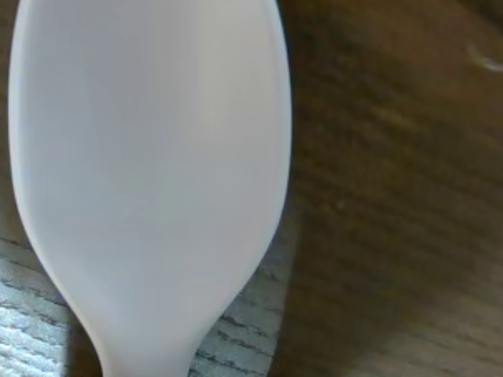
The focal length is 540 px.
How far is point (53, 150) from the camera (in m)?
0.07
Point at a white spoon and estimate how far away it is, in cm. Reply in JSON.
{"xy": [150, 133], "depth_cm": 6.4}
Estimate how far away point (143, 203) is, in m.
0.07
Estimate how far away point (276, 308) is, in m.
0.08
